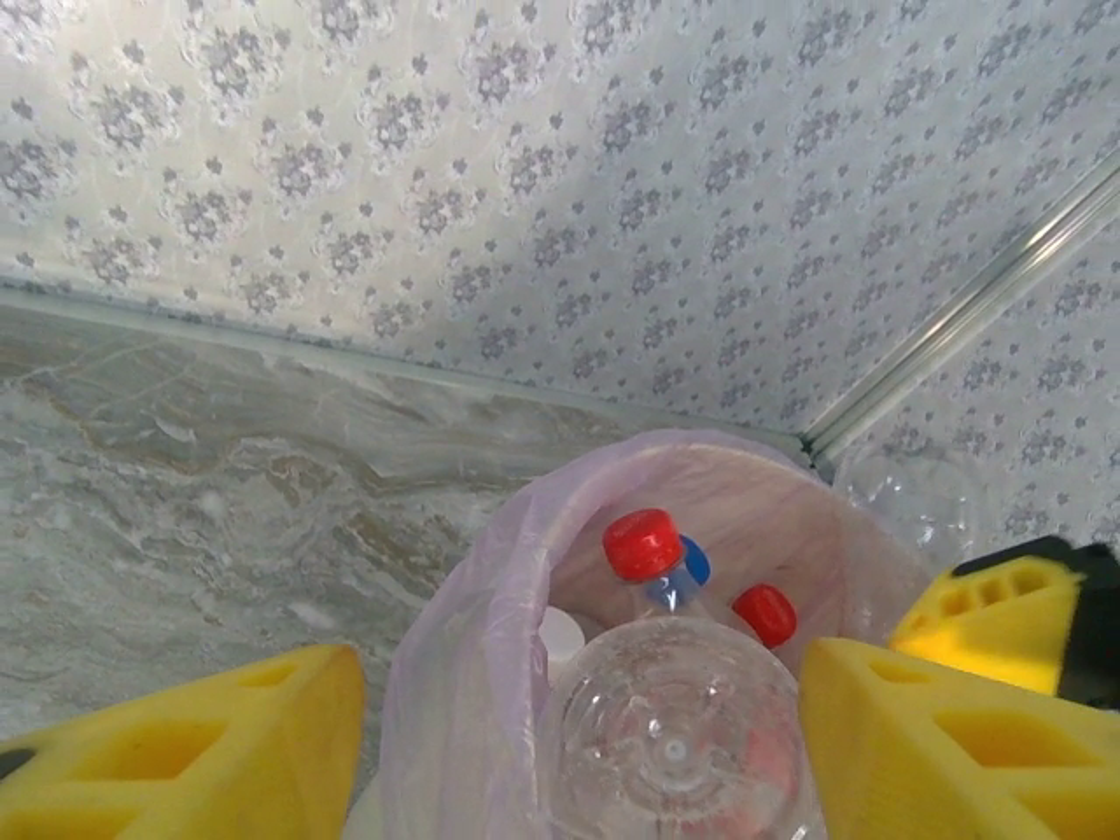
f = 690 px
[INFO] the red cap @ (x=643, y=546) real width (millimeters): 29
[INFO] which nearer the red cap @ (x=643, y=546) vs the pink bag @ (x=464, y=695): pink bag
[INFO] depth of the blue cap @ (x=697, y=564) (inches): 11.5
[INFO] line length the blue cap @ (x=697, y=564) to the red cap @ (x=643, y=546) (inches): 1.4
